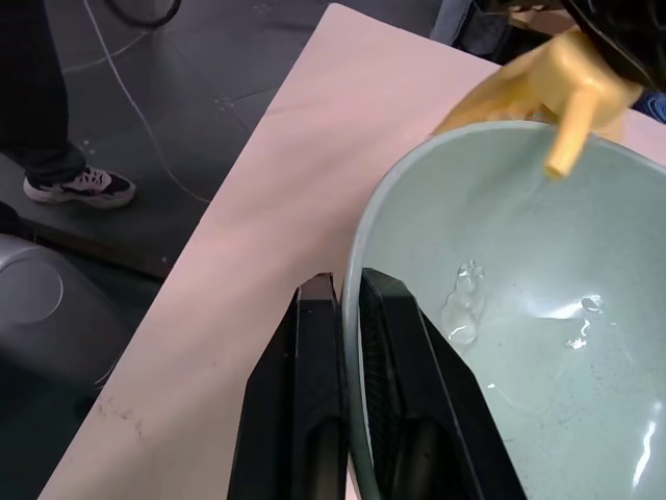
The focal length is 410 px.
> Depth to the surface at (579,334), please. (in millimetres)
149 mm from the camera.
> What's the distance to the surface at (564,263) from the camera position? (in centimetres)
Maybe 15.0 cm.
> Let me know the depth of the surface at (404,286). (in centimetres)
It's roughly 8.1 cm from the lens.
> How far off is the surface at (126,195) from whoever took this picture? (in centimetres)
I'd say 95.6 cm.
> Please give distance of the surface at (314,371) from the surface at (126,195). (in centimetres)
roughly 101.8 cm
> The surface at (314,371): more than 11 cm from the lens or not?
nope
